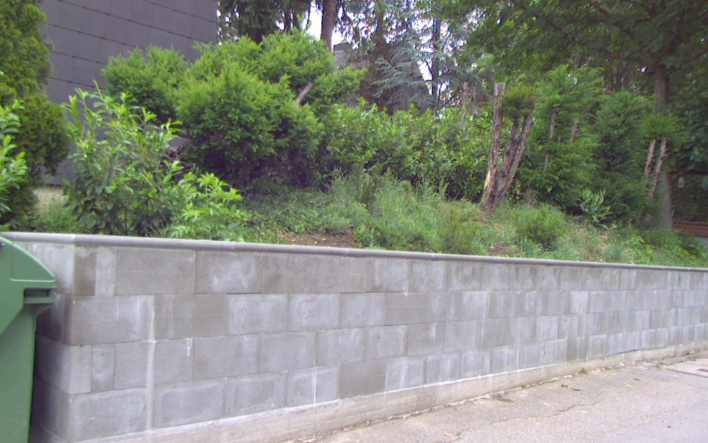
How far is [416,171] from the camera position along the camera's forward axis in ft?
37.3

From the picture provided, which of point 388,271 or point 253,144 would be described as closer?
point 388,271

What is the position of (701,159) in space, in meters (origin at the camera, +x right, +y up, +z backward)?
(9.42, 1.58, -18.42)

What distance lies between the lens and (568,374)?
271 inches

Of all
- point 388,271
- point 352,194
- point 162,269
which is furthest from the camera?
point 352,194

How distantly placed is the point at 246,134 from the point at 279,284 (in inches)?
97.0

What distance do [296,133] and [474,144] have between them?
596cm

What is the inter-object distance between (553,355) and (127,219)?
14.7ft

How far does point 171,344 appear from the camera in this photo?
3569 millimetres

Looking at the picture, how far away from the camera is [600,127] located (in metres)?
14.1

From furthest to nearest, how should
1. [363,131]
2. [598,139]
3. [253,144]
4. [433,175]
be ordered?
[598,139] > [433,175] > [363,131] > [253,144]

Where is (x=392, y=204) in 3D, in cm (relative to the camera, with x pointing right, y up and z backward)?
(49, 21, -863)

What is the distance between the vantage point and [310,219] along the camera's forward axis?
7040 millimetres

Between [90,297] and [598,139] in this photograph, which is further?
[598,139]

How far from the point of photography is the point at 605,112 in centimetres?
1393

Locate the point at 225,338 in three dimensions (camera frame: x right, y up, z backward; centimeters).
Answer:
(-80, -70, -385)

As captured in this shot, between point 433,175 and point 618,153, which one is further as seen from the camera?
point 618,153

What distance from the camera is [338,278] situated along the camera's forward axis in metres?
4.53

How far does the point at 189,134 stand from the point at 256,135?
106 centimetres

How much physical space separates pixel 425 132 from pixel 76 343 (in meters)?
8.85

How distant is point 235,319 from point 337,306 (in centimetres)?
88

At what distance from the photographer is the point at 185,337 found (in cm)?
363

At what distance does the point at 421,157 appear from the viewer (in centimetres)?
1123
